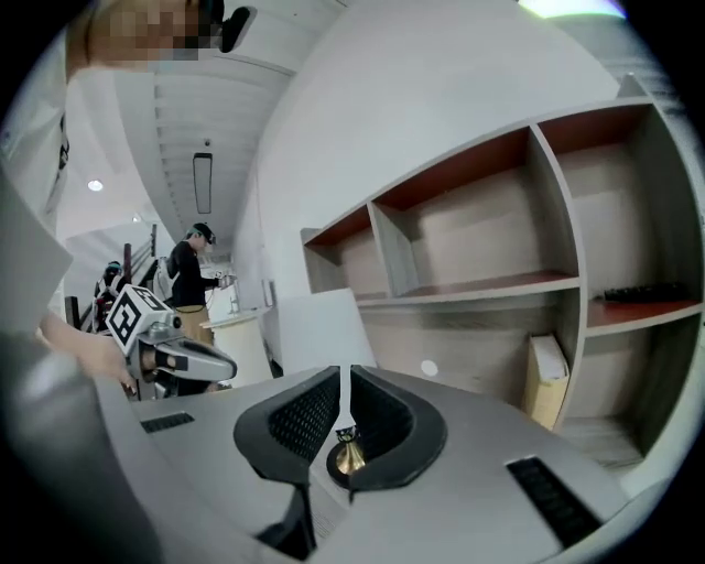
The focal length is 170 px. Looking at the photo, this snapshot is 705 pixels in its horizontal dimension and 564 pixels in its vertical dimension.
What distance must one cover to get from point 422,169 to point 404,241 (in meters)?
0.181

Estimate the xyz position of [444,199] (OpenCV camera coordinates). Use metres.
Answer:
(0.208, -0.184, 0.331)

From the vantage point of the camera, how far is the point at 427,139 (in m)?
0.320

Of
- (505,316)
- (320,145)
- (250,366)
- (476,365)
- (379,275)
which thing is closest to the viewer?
(505,316)

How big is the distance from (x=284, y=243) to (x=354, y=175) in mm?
639

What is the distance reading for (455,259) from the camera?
33.8 centimetres

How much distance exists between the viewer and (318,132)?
614 millimetres

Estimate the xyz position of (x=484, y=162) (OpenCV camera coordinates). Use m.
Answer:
(0.227, -0.205, 0.208)

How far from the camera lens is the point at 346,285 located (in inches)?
24.52

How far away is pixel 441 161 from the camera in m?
0.215

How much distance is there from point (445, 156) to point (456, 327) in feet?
1.156

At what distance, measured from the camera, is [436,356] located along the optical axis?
0.392m

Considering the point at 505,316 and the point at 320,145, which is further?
the point at 320,145

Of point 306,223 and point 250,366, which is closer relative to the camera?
point 306,223

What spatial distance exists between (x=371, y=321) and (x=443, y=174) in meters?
0.456

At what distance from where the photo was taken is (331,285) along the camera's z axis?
610mm

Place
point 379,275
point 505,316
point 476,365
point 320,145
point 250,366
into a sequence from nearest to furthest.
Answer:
point 505,316
point 476,365
point 379,275
point 320,145
point 250,366

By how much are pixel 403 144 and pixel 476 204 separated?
255mm

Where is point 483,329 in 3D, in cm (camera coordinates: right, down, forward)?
(28.6, 10.9, 30.5)

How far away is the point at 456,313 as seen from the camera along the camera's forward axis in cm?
34.6

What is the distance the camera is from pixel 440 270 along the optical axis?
1.205ft

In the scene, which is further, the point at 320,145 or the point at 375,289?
the point at 320,145

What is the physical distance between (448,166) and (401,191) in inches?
3.99
